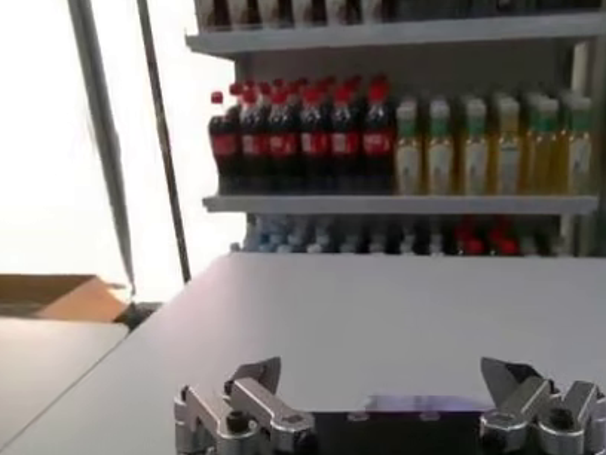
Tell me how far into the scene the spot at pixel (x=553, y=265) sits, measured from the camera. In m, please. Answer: The spot at pixel (x=553, y=265) sits about 0.515m away.
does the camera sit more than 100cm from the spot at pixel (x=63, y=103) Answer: Yes.
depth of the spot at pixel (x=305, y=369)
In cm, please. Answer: Approximately 38.7cm.
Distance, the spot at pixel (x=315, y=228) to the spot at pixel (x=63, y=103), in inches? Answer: Estimated: 48.5in.
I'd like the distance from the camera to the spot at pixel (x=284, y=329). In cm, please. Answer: Depth: 45.0cm.
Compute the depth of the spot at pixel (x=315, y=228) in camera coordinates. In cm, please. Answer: 132.4cm from the camera.
